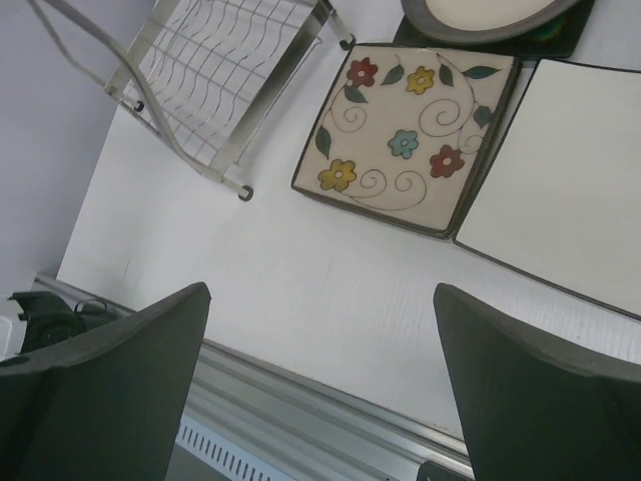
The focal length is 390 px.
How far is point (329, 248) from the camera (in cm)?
48.6
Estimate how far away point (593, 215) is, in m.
0.347
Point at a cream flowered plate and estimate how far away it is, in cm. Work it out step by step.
Location: (404, 129)
Edges: (369, 214), (436, 50)
Apparent size = √((436 − 369)² + (214 − 50)²) = 177 px
Physical size ≈ 20.8 cm
Depth = focal length × physical size ÷ apparent size = 390 × 20.8 ÷ 177 = 45.8 cm
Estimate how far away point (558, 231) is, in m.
0.357
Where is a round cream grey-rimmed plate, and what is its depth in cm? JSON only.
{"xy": [426, 20], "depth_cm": 45.3}
